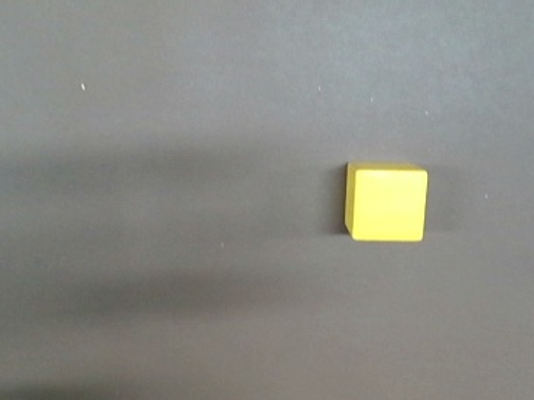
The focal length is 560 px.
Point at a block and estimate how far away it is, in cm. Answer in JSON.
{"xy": [387, 192], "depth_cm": 38.2}
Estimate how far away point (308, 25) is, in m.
0.40
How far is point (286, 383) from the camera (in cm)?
46.5
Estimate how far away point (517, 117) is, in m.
0.41
